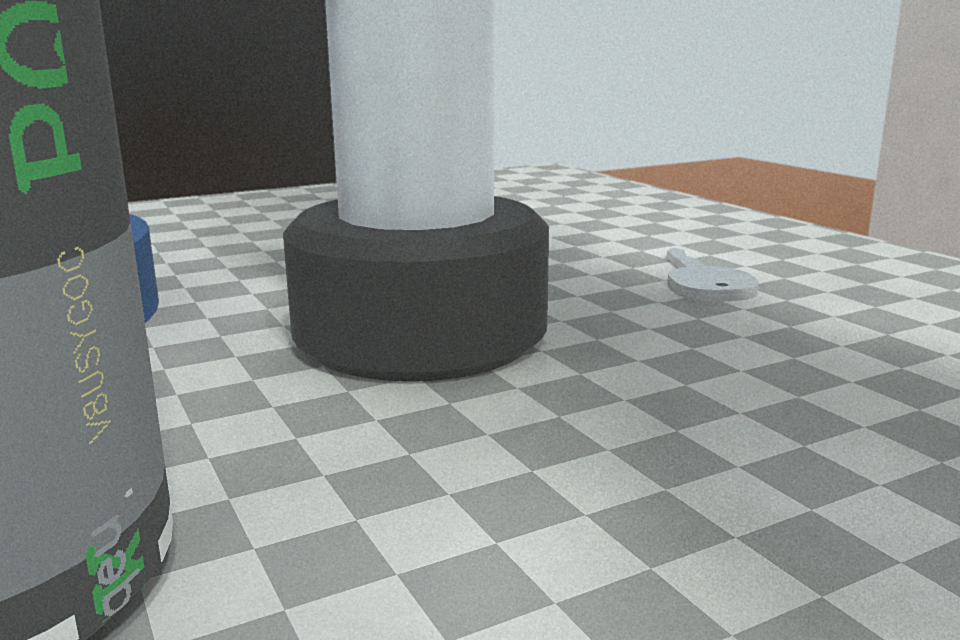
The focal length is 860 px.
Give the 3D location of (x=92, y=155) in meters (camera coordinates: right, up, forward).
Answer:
(-0.048, 0.020, 0.107)

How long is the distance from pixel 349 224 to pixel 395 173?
0.019 meters

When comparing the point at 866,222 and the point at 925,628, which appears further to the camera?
the point at 866,222

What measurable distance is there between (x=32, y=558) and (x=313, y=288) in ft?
0.356

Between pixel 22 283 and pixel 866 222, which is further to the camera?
pixel 866 222

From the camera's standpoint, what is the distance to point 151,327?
247 millimetres

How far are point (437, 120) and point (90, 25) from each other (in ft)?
0.332

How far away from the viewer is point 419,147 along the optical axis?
20.0 centimetres

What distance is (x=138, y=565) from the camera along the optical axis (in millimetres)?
121

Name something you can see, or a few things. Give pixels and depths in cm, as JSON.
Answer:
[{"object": "key", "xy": [708, 280], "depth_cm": 27.4}]

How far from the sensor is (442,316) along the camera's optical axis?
0.654 feet

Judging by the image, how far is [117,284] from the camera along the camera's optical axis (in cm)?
11.3

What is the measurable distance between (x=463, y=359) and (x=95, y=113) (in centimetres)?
11.2

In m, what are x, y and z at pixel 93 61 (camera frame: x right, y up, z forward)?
(-0.048, 0.032, 0.107)

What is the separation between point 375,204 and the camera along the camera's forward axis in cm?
20.6

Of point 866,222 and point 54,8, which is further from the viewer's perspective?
point 866,222

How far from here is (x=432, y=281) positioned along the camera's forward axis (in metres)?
0.196

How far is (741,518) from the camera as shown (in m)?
0.149
